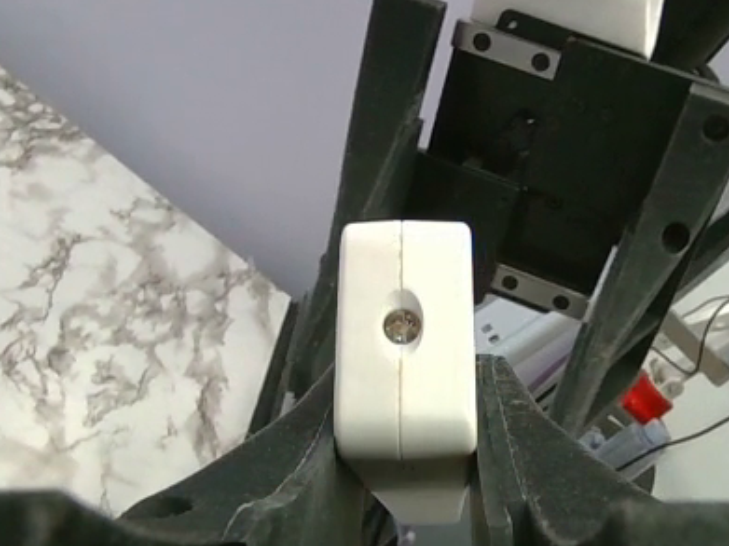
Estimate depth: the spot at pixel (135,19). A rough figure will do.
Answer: 30 in
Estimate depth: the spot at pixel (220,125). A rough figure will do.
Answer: 32 in
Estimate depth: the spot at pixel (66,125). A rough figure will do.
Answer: 30 in
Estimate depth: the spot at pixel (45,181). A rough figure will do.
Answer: 27 in
